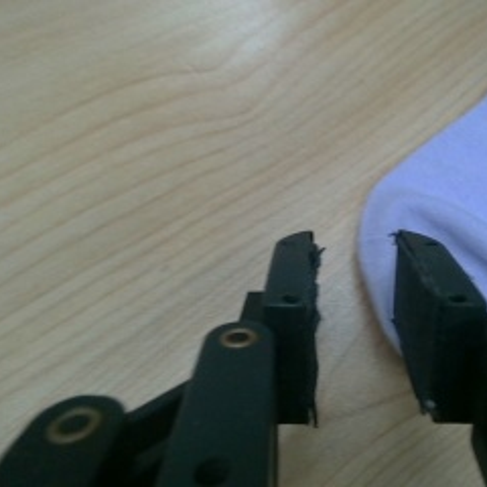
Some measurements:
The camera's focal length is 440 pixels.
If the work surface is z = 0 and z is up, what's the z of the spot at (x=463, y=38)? Approximately 0.0 inches.
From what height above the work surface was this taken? Approximately 4.6 inches.
